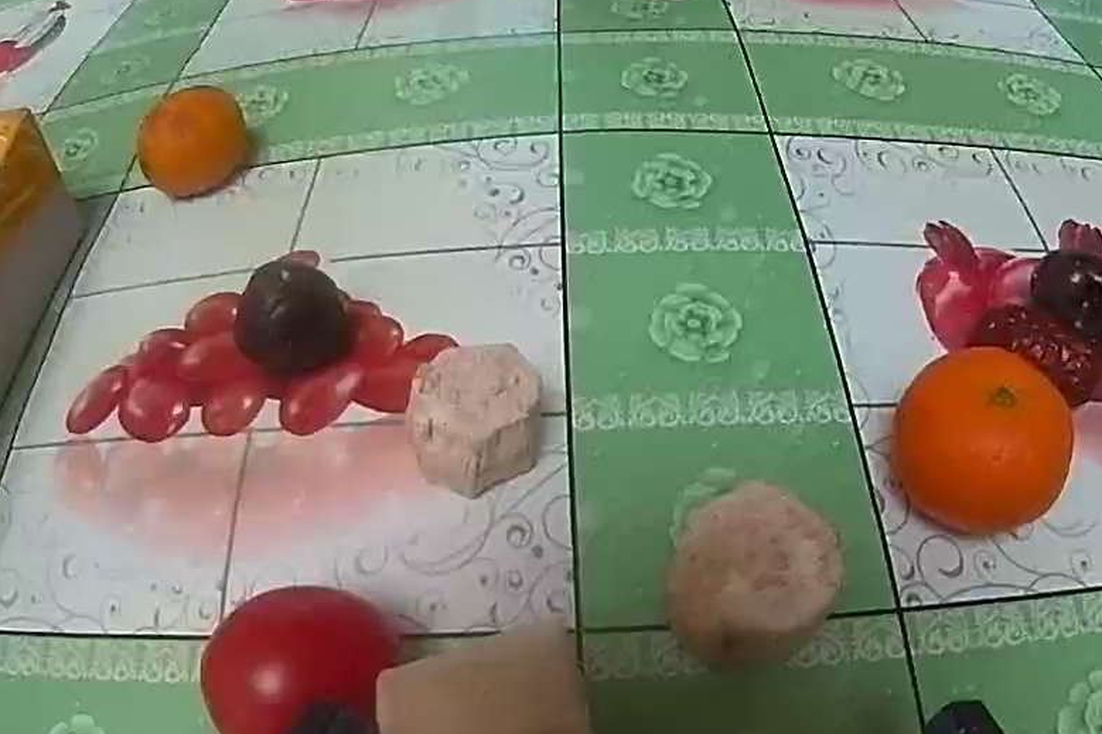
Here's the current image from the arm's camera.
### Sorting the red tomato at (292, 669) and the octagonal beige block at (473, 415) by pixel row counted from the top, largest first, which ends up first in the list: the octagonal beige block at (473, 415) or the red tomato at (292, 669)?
the red tomato

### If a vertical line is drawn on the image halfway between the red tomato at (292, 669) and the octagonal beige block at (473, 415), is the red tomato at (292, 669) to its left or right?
left

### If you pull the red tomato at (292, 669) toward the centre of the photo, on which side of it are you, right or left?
right

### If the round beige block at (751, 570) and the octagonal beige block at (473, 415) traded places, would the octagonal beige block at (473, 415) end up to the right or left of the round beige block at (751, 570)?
right

